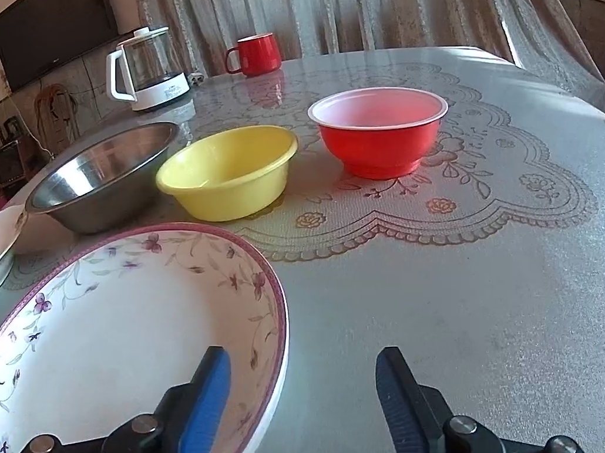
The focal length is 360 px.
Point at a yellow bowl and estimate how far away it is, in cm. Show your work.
Location: (229, 191)
Edge pixels: (173, 195), (295, 151)
Size in pixels = sqrt((295 - 173)^2 + (195 - 151)^2) = 130 px
Physical size ≈ 9.2 cm
Distance = focal length * physical size / size in pixels = 360 * 9.2 / 130 = 25.5 cm
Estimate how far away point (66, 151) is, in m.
0.615
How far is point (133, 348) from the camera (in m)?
0.185
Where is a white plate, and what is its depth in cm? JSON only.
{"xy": [119, 326], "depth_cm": 19.9}
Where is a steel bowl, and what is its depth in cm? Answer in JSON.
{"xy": [125, 183], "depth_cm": 26.7}
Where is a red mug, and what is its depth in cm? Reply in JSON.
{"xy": [259, 56], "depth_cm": 67.7}
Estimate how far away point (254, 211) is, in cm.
26.6
